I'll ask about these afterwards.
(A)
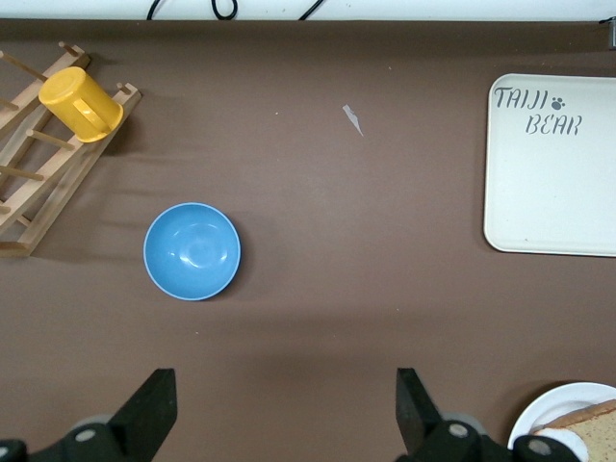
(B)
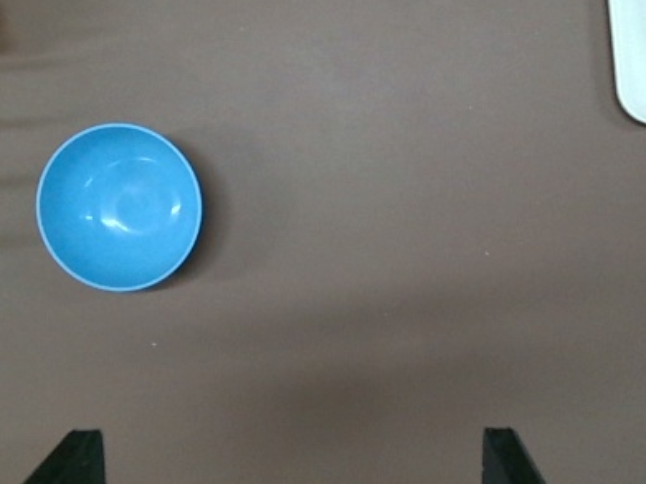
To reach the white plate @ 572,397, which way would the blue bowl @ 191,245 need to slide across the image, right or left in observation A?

right

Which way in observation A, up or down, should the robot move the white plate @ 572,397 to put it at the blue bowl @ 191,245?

up

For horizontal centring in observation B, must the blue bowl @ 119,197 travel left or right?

right

